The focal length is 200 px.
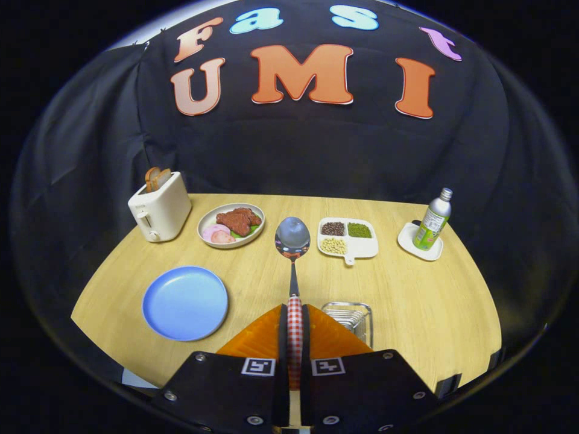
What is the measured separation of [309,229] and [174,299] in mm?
413

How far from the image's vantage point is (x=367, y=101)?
1.707ft

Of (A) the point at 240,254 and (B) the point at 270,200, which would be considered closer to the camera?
(A) the point at 240,254

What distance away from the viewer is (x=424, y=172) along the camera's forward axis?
2.078ft

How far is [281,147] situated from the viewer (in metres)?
0.700

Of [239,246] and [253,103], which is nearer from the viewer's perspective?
[239,246]

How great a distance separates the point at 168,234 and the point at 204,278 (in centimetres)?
22.8

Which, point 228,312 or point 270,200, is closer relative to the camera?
point 228,312

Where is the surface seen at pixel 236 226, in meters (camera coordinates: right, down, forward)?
(-0.150, 0.031, 0.546)

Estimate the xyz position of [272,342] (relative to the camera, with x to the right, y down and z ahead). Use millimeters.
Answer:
(-9, 76, 84)

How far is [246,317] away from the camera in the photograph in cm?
32.7

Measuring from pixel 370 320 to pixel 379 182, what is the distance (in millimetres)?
587

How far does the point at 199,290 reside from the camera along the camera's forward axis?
14.70 inches

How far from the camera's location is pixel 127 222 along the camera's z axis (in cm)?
80.4

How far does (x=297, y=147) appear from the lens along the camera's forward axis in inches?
27.04

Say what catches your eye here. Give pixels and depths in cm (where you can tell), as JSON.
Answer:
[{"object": "toaster", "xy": [159, 207], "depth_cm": 45.8}, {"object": "round wooden table", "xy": [424, 301], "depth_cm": 30.2}, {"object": "black cloth wall", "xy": [291, 156], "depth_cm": 71.4}, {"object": "bottle", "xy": [433, 220], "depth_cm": 36.9}, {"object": "wire holder", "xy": [350, 317]}, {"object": "spoon", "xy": [292, 240], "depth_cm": 20.5}]

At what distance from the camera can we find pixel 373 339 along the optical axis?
25.7 centimetres

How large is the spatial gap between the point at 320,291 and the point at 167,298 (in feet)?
1.109
